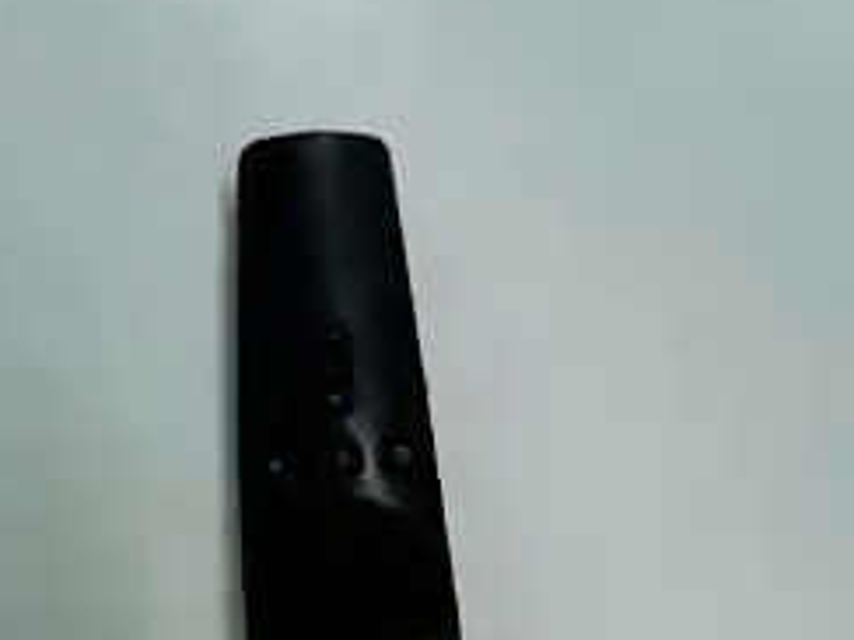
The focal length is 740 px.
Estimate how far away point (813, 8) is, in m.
0.241
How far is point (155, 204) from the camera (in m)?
0.186
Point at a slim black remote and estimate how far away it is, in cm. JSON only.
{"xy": [330, 463], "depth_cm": 13.0}
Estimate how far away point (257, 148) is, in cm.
16.2
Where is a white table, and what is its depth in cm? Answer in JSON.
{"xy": [838, 232], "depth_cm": 18.3}
